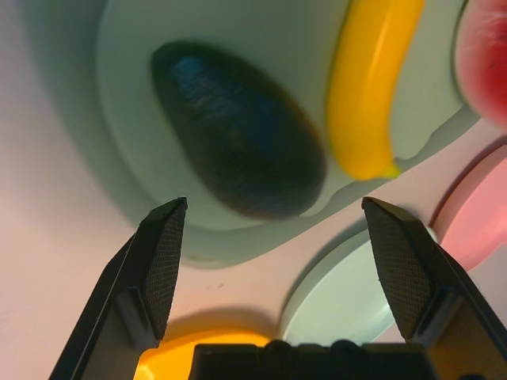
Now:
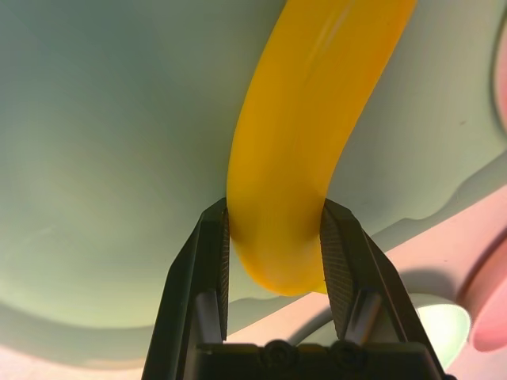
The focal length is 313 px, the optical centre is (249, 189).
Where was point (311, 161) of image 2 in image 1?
[351, 97]
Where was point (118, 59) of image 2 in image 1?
[245, 26]
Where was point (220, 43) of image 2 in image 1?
[300, 22]
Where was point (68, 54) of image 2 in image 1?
[220, 19]
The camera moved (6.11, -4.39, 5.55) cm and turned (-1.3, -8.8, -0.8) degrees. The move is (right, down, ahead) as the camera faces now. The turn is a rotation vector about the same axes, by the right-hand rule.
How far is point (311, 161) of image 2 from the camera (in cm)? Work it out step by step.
In image 1: (351, 97)
Lens distortion: small
Without the rotation = (351, 97) rotated by (1.3, 8.8, 0.8) degrees = (410, 85)
Disparity in x = 410 - 311 = 99 px
Pixels from centre = 410 - 249 = 161 px
Depth = (focal length * move right - pixels from centre * move ahead) / disparity = (313 * 6.11 - 161 * 5.55) / 99 = (1912.43 - 893.55) / 99 = 1018.88 / 99 = 10.3 cm
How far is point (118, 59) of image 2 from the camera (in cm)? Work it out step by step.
In image 1: (245, 26)
Lens distortion: small
Without the rotation = (245, 26) rotated by (1.3, 8.8, 0.8) degrees = (296, 15)
Disparity in x = 296 - 118 = 178 px
Pixels from centre = 296 - 249 = 47 px
Depth = (focal length * move right - pixels from centre * move ahead) / disparity = (313 * 6.11 - 47 * 5.55) / 178 = (1912.43 - 260.85) / 178 = 1651.58 / 178 = 9.3 cm
